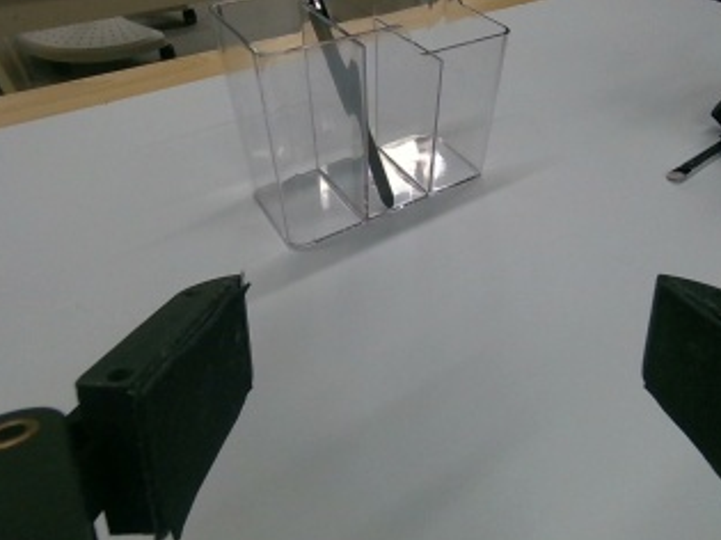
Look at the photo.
[request] Hey, which is nearer the camera, the spot at pixel (282, 442) or the spot at pixel (323, 232)?
[reply] The spot at pixel (282, 442).
[request] Which sits in front relative to the camera, the spot at pixel (557, 520) or the spot at pixel (470, 406)?
[reply] The spot at pixel (557, 520).
[request] In this picture, how far from the camera is the spot at pixel (72, 307)? In mm, please.
[reply] 238 mm.
